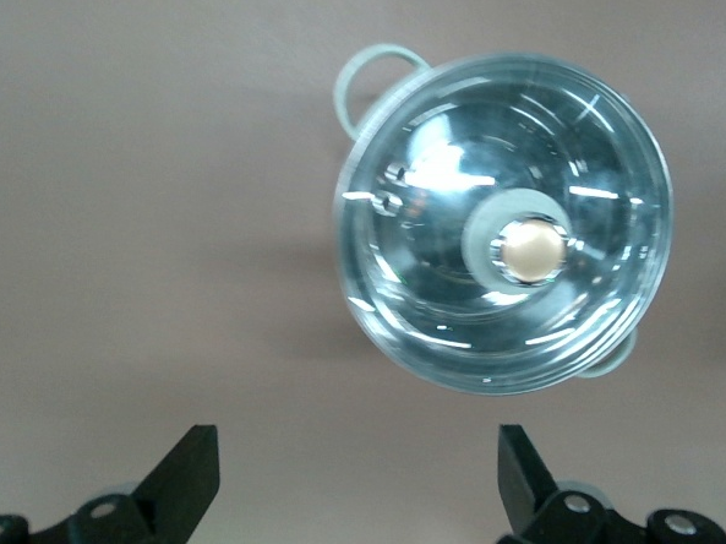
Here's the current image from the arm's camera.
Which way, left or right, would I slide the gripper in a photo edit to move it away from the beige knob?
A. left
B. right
A.
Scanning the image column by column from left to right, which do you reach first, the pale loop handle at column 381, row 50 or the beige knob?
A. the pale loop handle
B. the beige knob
A.
